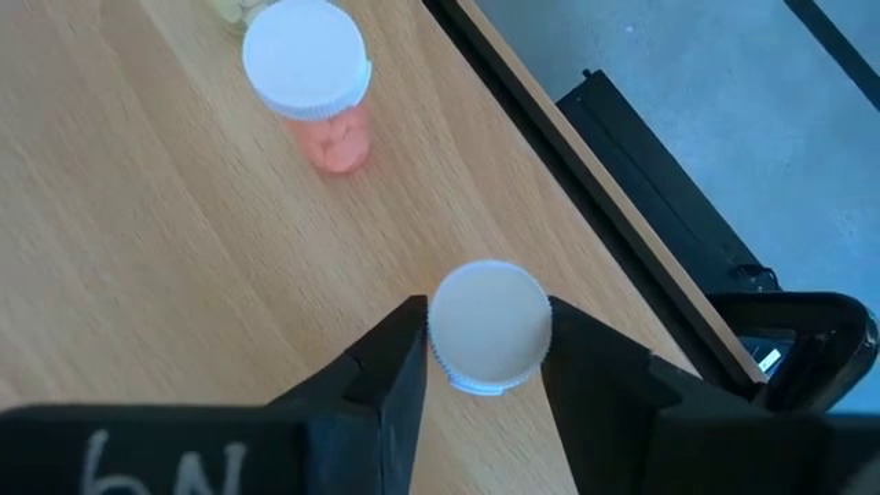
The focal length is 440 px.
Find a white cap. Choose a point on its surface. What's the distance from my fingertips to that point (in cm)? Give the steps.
Where the fingertips would meet: at (481, 324), depth ≈ 10.9 cm
White cap: at (307, 63), depth ≈ 9.5 cm
Forward = object depth − fingertip depth = 9.5 − 10.9 = -1.4 cm
Right of the fingertips ≈ -3.9 cm
Down from the fingertips ≈ -5.9 cm
Straight-line distance = √(forward² + right² + down²) = √((-1.4)² + (-3.9)² + (-5.9)²) = 7.2 cm
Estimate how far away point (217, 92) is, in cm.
15.4
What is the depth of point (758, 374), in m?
0.19
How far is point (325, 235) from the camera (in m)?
0.15
